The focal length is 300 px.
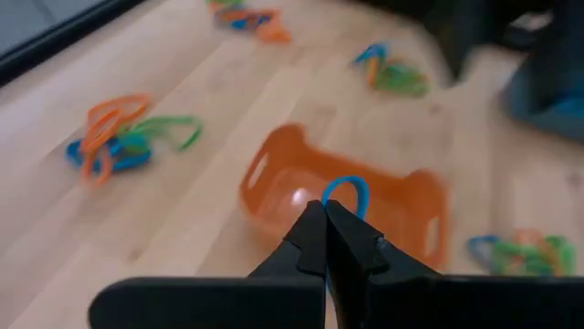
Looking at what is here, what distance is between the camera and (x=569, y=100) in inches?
16.19

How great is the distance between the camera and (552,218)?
0.304 metres

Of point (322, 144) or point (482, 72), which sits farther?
point (482, 72)

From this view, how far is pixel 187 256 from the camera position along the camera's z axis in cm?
24.1

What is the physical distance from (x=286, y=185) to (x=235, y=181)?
4.9 centimetres

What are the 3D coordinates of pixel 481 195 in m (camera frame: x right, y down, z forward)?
(0.199, 0.029, 0.312)

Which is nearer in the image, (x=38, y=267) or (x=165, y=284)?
(x=165, y=284)

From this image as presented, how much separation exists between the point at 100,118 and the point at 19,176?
0.282ft

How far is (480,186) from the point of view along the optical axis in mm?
318

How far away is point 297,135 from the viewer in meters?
0.267

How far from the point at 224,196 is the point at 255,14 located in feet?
1.041

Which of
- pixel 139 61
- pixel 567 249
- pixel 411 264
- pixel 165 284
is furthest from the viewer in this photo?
pixel 139 61

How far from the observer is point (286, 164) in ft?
0.941

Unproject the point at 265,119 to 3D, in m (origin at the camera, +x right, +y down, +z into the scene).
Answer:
(-0.033, -0.055, 0.341)

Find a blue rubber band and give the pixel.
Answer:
[346, 193]

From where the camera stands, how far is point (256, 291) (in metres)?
0.034

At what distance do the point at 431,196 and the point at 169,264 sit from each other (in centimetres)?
22.1

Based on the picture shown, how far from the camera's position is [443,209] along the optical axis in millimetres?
230
